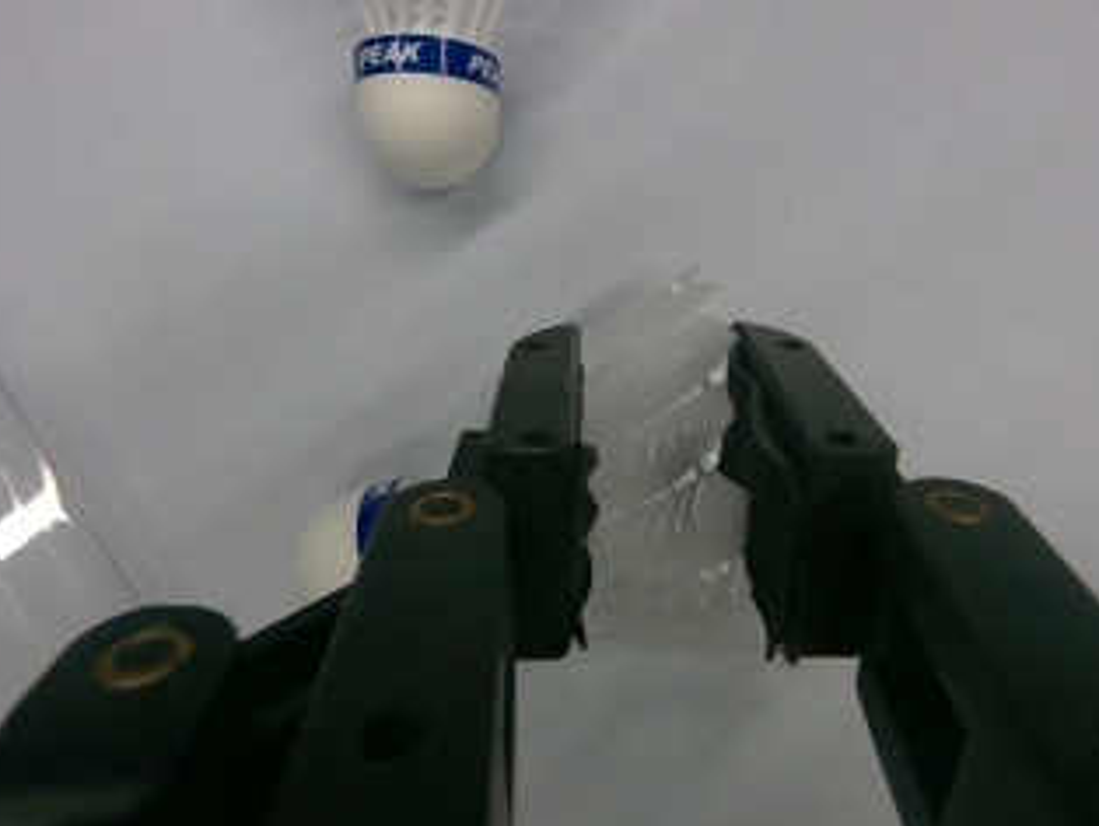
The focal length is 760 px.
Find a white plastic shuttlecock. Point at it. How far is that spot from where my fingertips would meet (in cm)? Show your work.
Where the fingertips would meet: at (670, 434), depth ≈ 11.2 cm
White plastic shuttlecock: at (425, 54), depth ≈ 12.7 cm
Ahead = object depth - fingertip depth = 12.7 - 11.2 = 1.5 cm
Right of the fingertips ≈ -4.0 cm
Down from the fingertips ≈ -6.3 cm
Distance = sqrt(ahead^2 + right^2 + down^2) = sqrt(1.5^2 + (-4.0)^2 + (-6.3)^2) = 7.6 cm
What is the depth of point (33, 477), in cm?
14.0
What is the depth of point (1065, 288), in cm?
15.0
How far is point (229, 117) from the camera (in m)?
0.152
